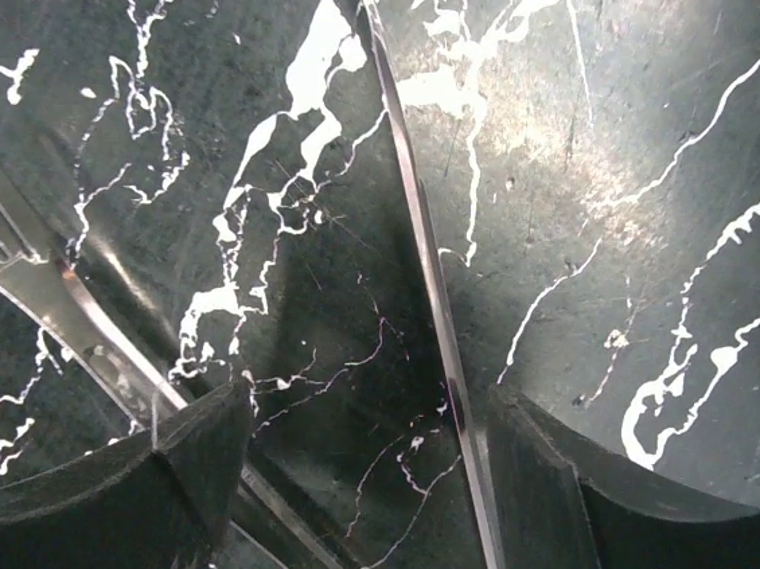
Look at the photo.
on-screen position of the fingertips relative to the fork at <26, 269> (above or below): below
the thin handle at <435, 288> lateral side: right
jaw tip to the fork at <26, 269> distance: 0.109m
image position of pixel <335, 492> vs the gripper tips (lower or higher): lower
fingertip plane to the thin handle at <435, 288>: 0.034m
